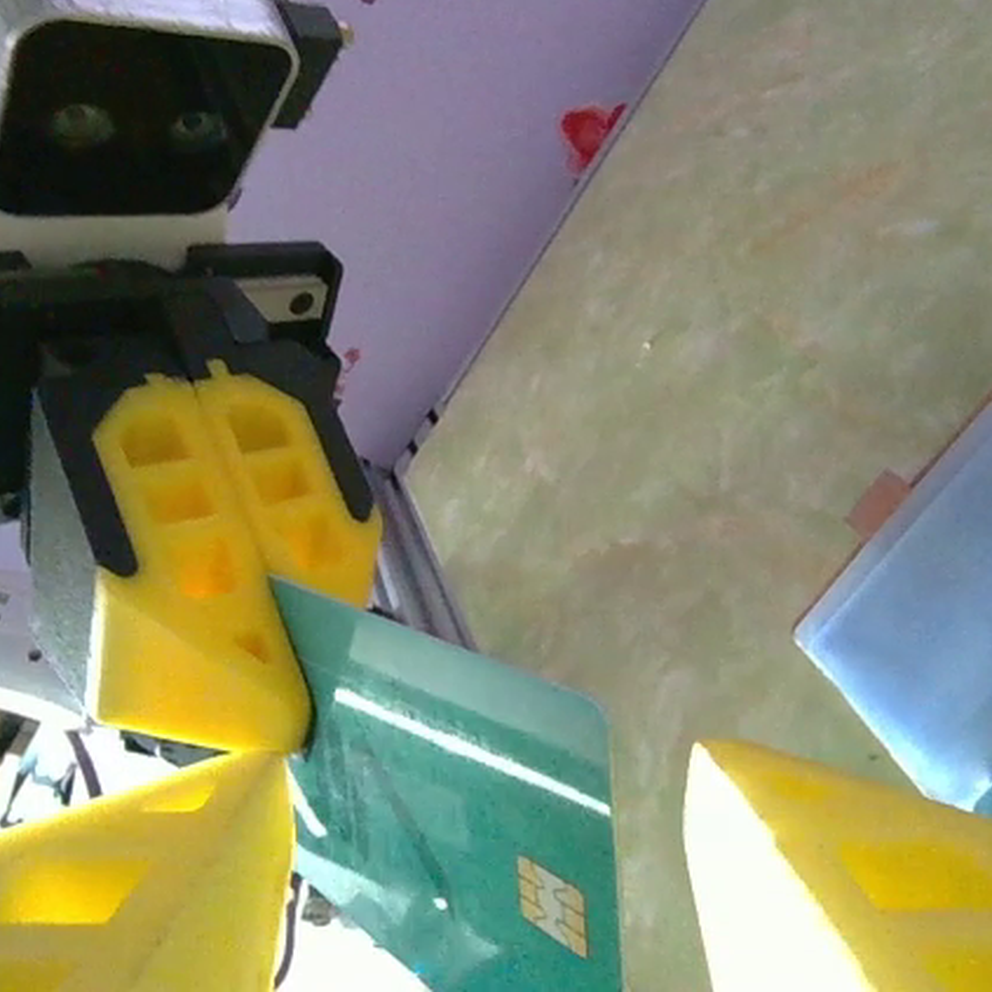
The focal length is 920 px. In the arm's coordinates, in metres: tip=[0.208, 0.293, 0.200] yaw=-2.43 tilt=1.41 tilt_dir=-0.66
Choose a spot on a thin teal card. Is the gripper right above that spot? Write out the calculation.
Thin teal card: pixel (444, 782)
Spot straight below the gripper: (571, 820)
Offset right in the image ~ -0.021 m
Offset up in the image ~ 0.014 m
Image right, in the arm's axes = (cos(yaw), sin(yaw)) = (cos(-2.43), sin(-2.43)) = (-0.757, -0.653)
Image up, in the arm's axes = (-sin(yaw), cos(yaw)) = (0.653, -0.757)
Move = offset right * image right + offset up * image up = -0.021 * (-0.757, -0.653) + 0.014 * (0.653, -0.757) = (0.025, 0.003) m
New position = tip + move = (0.208, 0.293) + (0.025, 0.003) = (0.233, 0.296) m
Distance to move = sqrt(0.025**2 + 0.003**2) = 0.025 m
Lined up (within 0.02 m)? 0.025 >= 0.02, so no
